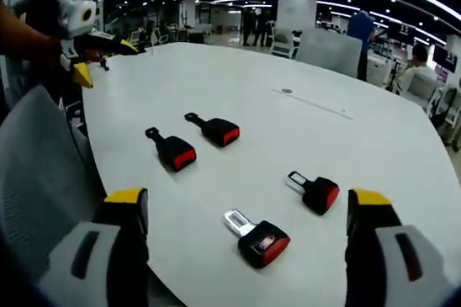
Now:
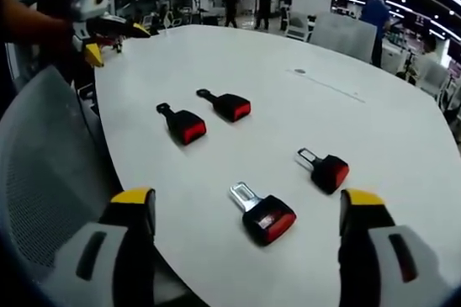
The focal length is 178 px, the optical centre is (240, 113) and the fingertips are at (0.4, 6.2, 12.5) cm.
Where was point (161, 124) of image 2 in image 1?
[151, 149]
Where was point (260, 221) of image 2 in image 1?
[255, 245]
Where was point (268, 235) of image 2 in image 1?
[264, 258]
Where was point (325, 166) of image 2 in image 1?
[316, 188]
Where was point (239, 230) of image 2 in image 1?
[235, 254]
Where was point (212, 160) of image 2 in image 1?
[203, 187]
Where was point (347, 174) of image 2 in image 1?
[337, 194]
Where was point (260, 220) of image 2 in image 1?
[255, 245]
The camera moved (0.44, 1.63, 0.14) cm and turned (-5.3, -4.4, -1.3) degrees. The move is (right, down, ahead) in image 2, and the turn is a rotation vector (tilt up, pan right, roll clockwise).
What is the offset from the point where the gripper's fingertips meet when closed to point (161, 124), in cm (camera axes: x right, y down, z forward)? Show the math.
Match in image 1: (151, 149)
Lens distortion: too large to triangulate
Depth by eye ~ 33.4 cm
Right of the camera ~ -15.7 cm
Down from the camera ~ 2.1 cm
From the fingertips = (right, down, depth) - fingertips = (-15.7, 2.1, 33.4) - (0.4, 6.2, 12.5) = (-16.1, -4.1, 20.9) cm
If I closed now, would that point be between the fingertips? no
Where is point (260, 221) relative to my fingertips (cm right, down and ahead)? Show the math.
Match in image 1: (255, 245)
Lens distortion: too large to triangulate
Depth by eye ~ 16.2 cm
Right of the camera ~ 2.1 cm
Down from the camera ~ 11.3 cm
From the fingertips = (right, down, depth) - fingertips = (2.1, 11.3, 16.2) - (0.4, 6.2, 12.5) = (1.7, 5.1, 3.7) cm
If I closed now, would that point be between the fingertips? no
